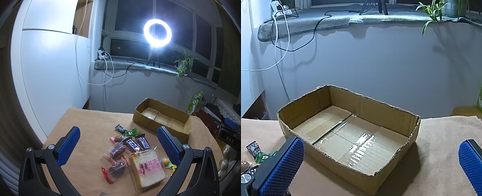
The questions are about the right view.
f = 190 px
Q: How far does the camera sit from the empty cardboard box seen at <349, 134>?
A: 40.5 cm
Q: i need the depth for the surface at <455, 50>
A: 73.3 cm
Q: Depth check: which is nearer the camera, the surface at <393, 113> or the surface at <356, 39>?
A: the surface at <393, 113>
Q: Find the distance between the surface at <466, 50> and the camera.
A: 72.8 cm
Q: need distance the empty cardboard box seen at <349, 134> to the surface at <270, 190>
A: 33.7 cm
